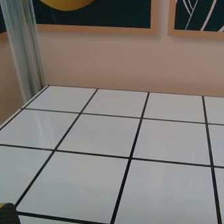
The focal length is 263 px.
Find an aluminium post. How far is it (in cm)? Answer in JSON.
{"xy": [20, 26], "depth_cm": 45.9}
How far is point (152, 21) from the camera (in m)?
0.451
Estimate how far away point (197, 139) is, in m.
0.362
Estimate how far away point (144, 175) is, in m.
0.300
